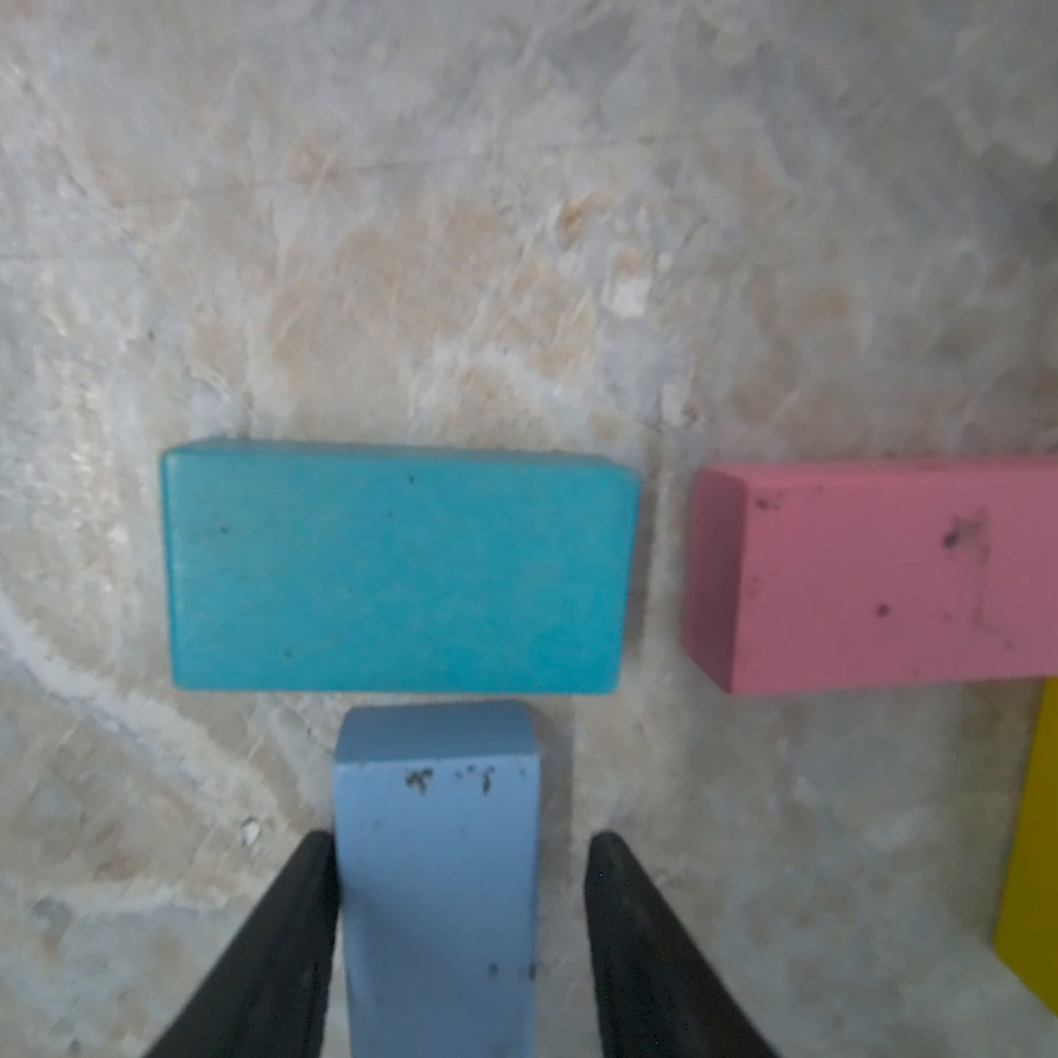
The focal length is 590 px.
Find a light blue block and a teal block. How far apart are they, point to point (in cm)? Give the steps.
Light blue block: at (436, 871), depth: about 8.5 cm
Teal block: at (397, 567), depth: about 7.7 cm
Gap across the image: about 4.1 cm
Depth gap = 8.5 - 7.7 = 0.8 cm
Total distance = sqrt(gap across the image^2 + depth gap^2) = sqrt(4.1^2 + 0.8^2) = 4.2 cm
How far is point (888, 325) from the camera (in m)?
0.090
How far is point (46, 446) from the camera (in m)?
0.084
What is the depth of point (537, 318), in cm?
8.5
